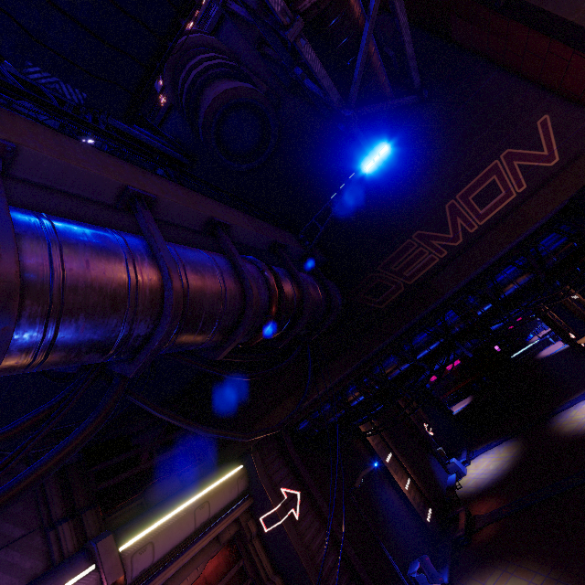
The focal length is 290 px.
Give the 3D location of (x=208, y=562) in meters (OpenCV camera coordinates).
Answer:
(-2.62, 8.46, 9.16)

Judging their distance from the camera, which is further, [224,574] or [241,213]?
[224,574]

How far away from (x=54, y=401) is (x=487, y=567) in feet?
58.1

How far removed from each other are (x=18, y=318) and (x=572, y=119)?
1024 centimetres

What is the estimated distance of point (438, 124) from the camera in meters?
8.05

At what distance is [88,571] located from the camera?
255 inches

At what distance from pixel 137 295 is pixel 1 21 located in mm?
8219

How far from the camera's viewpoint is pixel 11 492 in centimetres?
268

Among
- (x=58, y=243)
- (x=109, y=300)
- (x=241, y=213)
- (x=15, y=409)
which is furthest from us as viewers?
(x=15, y=409)

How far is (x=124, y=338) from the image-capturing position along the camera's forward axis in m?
3.40

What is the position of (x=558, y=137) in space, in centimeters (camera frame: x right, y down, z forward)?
(598, -348, 656)

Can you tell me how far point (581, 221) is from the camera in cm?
803

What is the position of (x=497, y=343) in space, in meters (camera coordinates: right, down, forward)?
(34.09, 8.43, 48.59)

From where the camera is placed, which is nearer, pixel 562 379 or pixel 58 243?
pixel 58 243

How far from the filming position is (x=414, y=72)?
761 cm

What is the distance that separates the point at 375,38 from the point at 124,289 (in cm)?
872

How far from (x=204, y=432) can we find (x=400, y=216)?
730cm

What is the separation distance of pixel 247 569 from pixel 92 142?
1235 inches

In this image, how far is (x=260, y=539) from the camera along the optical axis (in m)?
10.4

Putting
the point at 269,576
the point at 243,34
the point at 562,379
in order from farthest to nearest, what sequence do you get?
the point at 562,379 → the point at 269,576 → the point at 243,34

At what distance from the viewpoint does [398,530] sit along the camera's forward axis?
14.3m

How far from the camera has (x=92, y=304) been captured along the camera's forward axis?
2.96m

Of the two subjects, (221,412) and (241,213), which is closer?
(241,213)
